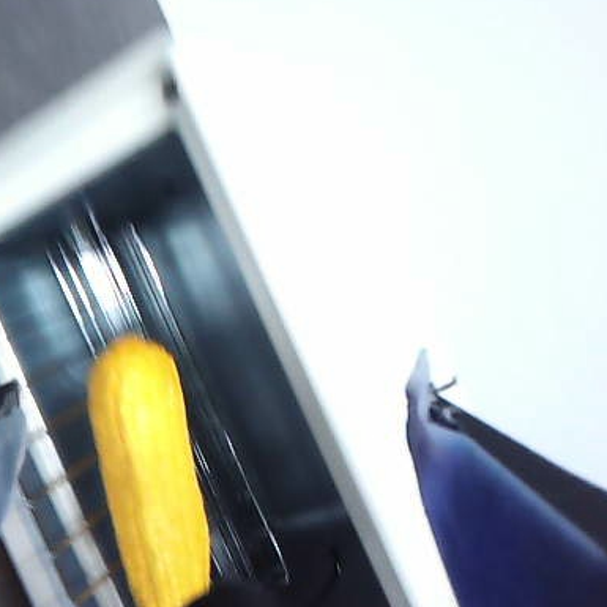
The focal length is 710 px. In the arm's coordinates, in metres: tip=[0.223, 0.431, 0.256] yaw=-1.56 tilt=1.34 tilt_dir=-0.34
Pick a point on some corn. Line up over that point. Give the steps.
Corn: at (147, 472)
Going straight down, the gripper lands: left of the picture
Error right in the picture ≈ 0.126 m
Error up in the picture ≈ 0.080 m
Picture right, in the arm's axes = (cos(yaw), sin(yaw)) = (cos(-1.56), sin(-1.56)) = (0.011, -1.000)
Picture up, in the arm's axes = (-sin(yaw), cos(yaw)) = (1.000, 0.011)
Move = error right * picture right + error up * picture up = 0.126 * (0.011, -1.000) + 0.080 * (1.000, 0.011) = (0.081, -0.125) m
New position = tip + move = (0.223, 0.431) + (0.081, -0.125) = (0.304, 0.306) m
Distance to move = sqrt(0.081^2 + (-0.125)^2) = 0.149 m
Already lined up (within 0.02 m)? 0.149 >= 0.02, so no
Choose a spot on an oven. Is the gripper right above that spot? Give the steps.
Oven: at (51, 141)
Going straight down, the gripper lands: left of the picture
Error right in the picture ≈ 0.018 m
Error up in the picture ≈ 0.186 m
Picture right, in the arm's axes = (cos(yaw), sin(yaw)) = (cos(-1.56), sin(-1.56)) = (0.011, -1.000)
Picture up, in the arm's axes = (-sin(yaw), cos(yaw)) = (1.000, 0.011)
Move = error right * picture right + error up * picture up = 0.018 * (0.011, -1.000) + 0.186 * (1.000, 0.011) = (0.186, -0.016) m
New position = tip + move = (0.223, 0.431) + (0.186, -0.016) = (0.409, 0.415) m
Distance to move = sqrt(0.186^2 + (-0.016)^2) = 0.187 m
Lined up (within 0.02 m)? 0.187 >= 0.02, so no
